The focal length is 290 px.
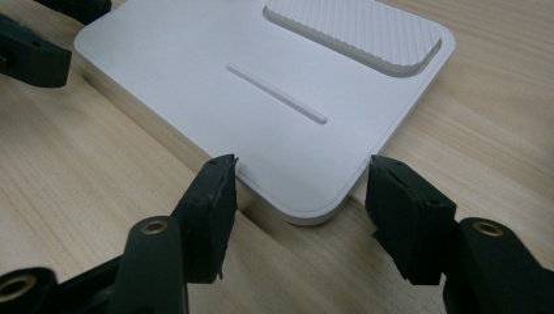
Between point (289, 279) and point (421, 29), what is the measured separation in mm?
128

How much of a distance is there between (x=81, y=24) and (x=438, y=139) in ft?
0.751

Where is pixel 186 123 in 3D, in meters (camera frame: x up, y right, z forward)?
(0.012, -0.034, 0.106)

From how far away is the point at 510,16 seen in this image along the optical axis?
0.167 meters

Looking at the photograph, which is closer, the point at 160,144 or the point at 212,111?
the point at 212,111

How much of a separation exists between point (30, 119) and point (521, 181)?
0.755 ft

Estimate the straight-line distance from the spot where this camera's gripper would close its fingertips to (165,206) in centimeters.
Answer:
5.6

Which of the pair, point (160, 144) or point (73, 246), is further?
point (160, 144)

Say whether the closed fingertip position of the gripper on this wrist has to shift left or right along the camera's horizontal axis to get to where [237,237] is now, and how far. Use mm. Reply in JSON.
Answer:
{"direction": "left", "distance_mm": 24}

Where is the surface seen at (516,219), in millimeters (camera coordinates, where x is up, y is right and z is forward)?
(-23, 89, 105)

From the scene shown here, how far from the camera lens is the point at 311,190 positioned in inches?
3.51

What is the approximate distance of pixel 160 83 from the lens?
124mm

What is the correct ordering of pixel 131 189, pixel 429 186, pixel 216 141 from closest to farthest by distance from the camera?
pixel 429 186 < pixel 216 141 < pixel 131 189

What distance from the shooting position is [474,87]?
14.0cm

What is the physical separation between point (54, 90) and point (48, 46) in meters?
0.038

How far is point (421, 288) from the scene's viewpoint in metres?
0.095

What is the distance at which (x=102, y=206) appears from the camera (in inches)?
4.64

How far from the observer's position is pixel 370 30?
136 millimetres

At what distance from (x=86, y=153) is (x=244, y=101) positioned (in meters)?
0.082

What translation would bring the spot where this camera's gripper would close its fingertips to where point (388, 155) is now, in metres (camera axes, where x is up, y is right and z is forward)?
(0.007, 0.040, 0.010)

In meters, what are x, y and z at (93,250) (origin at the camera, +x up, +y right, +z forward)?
(-0.036, -0.070, 0.108)

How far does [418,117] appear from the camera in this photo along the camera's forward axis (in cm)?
13.2

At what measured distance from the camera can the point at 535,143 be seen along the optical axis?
0.121 metres

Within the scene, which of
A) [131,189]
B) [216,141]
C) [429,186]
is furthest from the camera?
[131,189]

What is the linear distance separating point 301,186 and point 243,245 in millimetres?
35

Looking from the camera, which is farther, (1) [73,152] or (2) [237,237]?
(1) [73,152]

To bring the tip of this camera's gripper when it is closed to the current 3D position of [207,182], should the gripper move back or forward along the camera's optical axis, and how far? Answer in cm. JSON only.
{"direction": "back", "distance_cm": 3.8}
